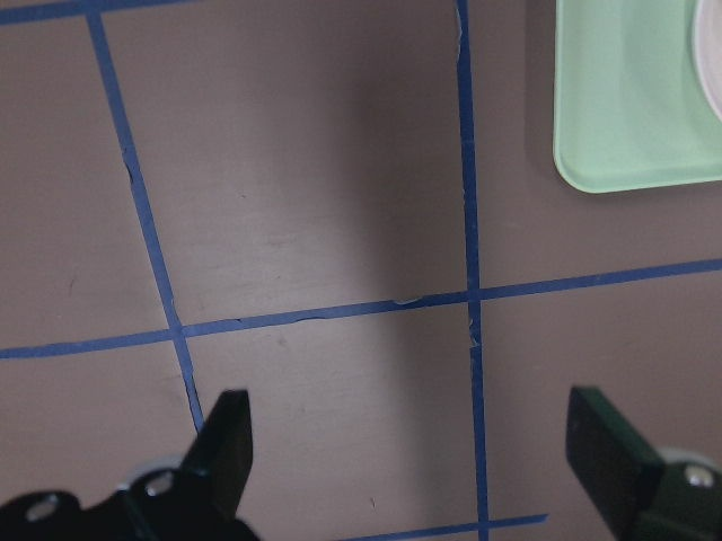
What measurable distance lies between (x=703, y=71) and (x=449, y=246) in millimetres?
215

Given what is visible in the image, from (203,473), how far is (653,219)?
1.320 ft

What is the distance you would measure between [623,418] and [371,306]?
30.5 centimetres

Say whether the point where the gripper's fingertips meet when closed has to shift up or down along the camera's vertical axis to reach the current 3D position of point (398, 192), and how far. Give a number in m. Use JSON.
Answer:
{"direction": "up", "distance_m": 0.096}

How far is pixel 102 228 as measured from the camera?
39.0 centimetres

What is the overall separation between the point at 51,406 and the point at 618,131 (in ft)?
1.637

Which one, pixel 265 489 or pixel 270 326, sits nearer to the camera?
pixel 270 326

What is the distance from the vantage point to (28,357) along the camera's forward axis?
42.3cm

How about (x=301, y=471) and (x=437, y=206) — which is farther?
(x=301, y=471)

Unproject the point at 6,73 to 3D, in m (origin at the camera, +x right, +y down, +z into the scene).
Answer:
(-0.243, -0.131, 0.351)

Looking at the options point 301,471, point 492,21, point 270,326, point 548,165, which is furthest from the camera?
point 301,471

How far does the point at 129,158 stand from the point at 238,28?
0.119 meters

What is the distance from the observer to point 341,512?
48.8cm

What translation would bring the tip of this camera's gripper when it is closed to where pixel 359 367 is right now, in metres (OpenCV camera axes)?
(-0.020, 0.044, 0.279)

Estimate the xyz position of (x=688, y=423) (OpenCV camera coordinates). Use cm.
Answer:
(28.8, 14.0, 47.6)

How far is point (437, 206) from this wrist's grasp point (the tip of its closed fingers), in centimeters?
25.5

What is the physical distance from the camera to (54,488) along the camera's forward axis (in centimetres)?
46.7

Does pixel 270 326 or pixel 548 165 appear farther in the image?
pixel 270 326

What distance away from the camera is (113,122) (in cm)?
36.5

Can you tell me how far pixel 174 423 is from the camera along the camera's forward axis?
17.69 inches

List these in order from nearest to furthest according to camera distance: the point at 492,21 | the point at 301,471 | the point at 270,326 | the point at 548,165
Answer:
1. the point at 492,21
2. the point at 548,165
3. the point at 270,326
4. the point at 301,471

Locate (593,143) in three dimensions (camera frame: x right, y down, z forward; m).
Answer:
(0.163, -0.091, 0.385)

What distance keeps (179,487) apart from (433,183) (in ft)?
1.059

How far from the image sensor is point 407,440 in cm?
46.5

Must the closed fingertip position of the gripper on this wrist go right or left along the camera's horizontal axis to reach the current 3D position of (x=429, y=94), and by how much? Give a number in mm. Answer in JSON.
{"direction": "right", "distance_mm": 30}

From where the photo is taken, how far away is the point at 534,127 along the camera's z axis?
38.0cm

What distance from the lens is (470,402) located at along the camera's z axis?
456mm
